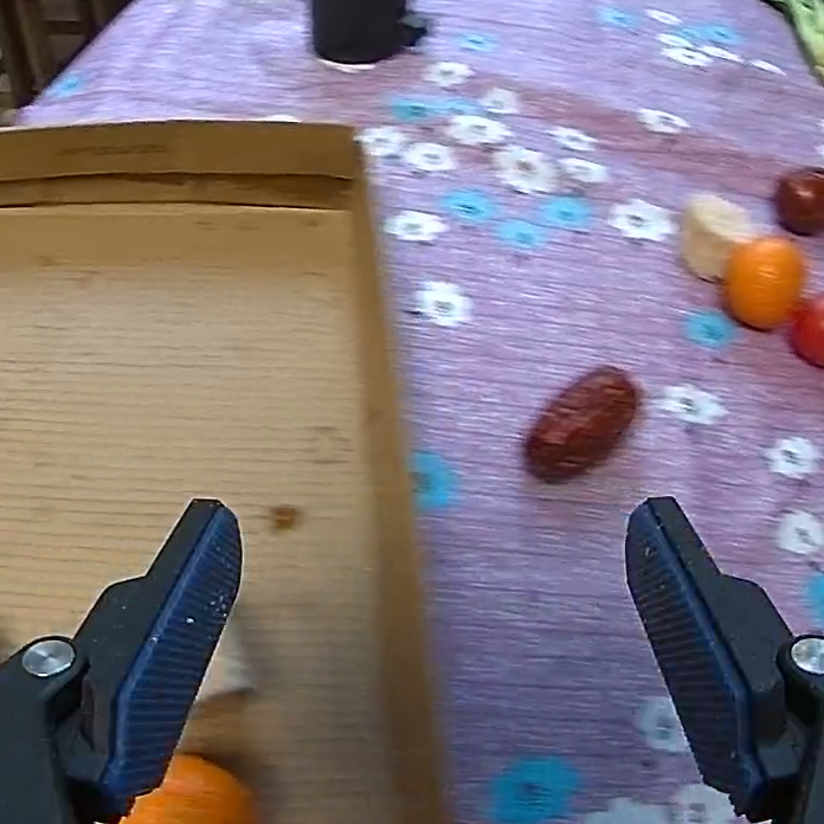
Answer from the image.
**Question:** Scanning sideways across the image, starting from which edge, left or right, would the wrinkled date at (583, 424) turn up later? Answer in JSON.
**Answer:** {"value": "left"}

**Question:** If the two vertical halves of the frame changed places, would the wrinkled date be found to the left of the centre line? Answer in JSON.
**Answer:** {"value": "yes"}

